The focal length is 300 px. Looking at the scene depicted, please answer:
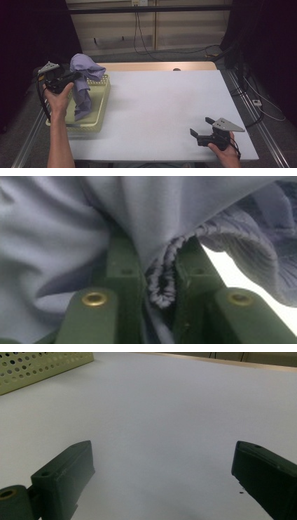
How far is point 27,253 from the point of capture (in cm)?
9.3

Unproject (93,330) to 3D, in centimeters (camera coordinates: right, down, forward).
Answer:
(-1.1, 1.4, 6.2)

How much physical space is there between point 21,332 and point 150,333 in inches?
1.81

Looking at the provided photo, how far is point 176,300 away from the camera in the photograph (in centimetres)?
8.6

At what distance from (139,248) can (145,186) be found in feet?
0.058

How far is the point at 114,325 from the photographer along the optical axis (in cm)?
6.4

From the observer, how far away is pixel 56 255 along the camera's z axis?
9.4 cm

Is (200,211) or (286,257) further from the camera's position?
(286,257)

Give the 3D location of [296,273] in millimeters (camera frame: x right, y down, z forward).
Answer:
(55, 5, 119)

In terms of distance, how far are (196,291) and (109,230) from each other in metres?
0.036

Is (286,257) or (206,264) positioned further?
(286,257)

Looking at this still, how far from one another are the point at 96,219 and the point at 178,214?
0.028 meters

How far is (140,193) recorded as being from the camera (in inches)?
3.16

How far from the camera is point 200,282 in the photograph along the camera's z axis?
78 mm

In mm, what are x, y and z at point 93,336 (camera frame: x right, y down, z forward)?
(-11, 15, 60)

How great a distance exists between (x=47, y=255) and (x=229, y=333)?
0.059 metres

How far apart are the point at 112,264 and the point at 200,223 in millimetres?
27

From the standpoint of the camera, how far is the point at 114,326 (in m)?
0.063

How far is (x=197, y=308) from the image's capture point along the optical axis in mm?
81

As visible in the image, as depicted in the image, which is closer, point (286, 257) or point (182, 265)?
point (182, 265)

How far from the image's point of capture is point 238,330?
2.52 inches
